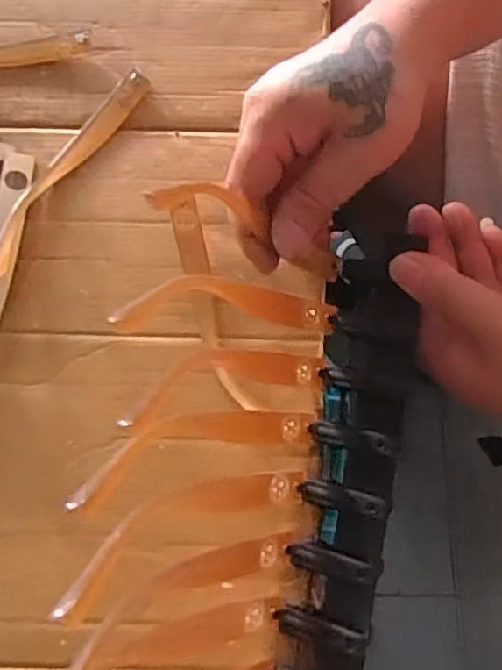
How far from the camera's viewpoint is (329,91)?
242 mm

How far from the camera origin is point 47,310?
0.334m

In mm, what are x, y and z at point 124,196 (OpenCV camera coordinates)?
(-71, -80, 336)

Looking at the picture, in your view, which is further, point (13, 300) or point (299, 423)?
point (13, 300)

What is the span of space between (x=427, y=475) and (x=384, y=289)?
0.537 metres

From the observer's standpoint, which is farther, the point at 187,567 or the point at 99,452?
the point at 99,452

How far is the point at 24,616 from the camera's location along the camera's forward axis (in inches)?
12.32

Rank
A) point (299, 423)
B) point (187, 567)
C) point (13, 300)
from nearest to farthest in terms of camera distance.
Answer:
point (187, 567) → point (299, 423) → point (13, 300)

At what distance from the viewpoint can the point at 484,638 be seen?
2.238 feet

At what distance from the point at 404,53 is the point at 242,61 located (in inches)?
4.94

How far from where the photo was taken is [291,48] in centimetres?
33.9

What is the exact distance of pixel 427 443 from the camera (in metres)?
0.784

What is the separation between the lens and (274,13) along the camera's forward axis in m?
0.343

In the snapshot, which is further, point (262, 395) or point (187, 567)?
point (262, 395)

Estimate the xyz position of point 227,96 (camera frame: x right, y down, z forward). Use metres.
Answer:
(-0.015, -0.144, 0.340)

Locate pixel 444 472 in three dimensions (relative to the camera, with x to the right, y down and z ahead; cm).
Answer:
(25.0, 17.2, 77.1)

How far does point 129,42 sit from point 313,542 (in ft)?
0.988

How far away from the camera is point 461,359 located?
0.284 m

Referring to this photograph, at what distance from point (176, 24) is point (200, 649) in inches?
13.05

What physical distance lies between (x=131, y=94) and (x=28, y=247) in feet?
0.353

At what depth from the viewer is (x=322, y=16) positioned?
34.0cm

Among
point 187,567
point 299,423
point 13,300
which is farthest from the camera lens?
point 13,300

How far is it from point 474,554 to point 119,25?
68.3cm
